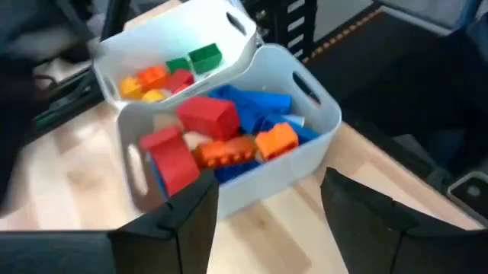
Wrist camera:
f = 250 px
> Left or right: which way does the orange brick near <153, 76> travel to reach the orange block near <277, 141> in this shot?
right
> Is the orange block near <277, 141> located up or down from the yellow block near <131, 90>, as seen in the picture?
down
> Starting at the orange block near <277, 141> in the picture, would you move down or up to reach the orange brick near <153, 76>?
up
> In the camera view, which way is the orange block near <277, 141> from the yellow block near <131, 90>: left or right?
right
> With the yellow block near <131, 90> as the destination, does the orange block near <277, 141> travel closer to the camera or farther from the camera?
farther
